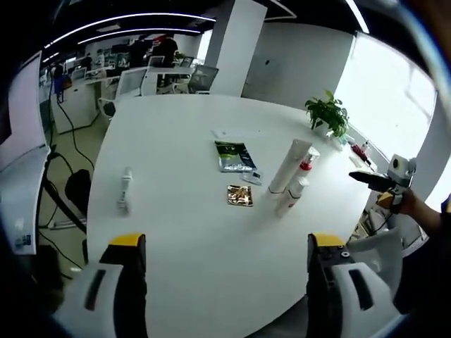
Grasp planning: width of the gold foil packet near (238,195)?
6.2 centimeters
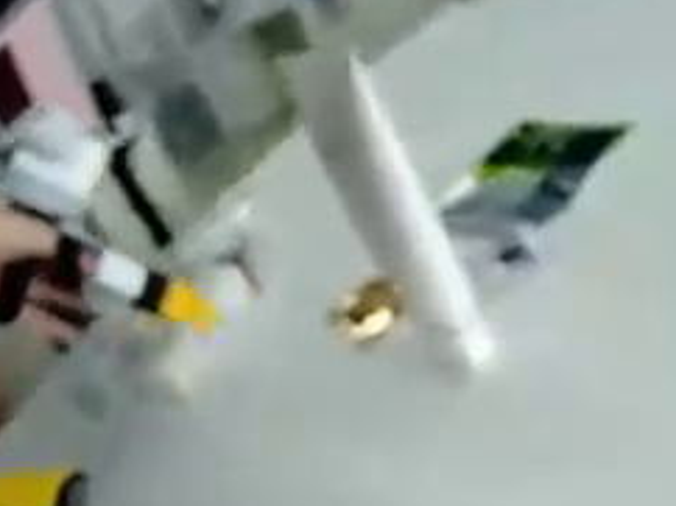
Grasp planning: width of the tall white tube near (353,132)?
3.9 centimeters
